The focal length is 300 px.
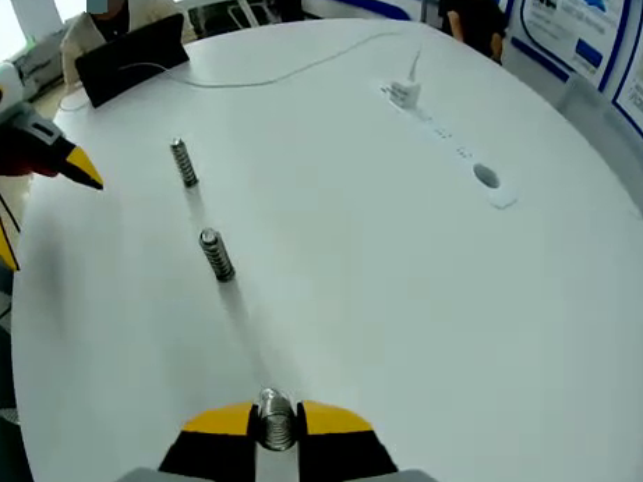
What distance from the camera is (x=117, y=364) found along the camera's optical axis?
17.9cm

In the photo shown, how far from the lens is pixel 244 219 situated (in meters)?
0.266

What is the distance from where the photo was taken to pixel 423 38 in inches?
26.75

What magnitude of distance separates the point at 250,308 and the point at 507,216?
0.987 ft

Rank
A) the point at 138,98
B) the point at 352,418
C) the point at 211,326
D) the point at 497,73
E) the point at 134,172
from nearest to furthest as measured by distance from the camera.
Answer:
the point at 352,418
the point at 211,326
the point at 134,172
the point at 138,98
the point at 497,73

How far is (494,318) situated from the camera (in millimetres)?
229

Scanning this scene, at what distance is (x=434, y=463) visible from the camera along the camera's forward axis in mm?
161

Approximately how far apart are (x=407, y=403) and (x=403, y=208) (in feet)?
0.597

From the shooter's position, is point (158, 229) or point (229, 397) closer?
point (229, 397)

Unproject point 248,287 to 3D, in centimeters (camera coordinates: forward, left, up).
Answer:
(22.9, 5.8, -3.7)

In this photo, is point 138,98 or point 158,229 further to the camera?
point 138,98

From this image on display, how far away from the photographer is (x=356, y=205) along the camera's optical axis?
11.20 inches

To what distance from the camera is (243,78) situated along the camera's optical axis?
17.02 inches

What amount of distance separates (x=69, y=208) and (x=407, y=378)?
41.2 cm

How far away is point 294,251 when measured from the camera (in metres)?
0.251

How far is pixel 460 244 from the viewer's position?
270 mm

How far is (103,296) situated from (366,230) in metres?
0.251

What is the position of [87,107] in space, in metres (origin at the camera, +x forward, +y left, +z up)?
(0.416, 0.463, 0.294)

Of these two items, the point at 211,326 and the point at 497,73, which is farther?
the point at 497,73

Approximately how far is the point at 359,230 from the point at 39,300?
1.116 feet

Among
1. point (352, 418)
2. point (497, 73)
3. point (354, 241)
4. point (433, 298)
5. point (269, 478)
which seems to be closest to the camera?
point (352, 418)

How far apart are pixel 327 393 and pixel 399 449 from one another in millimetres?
71

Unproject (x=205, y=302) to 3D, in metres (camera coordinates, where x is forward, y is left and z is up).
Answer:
(0.218, 0.092, -0.049)
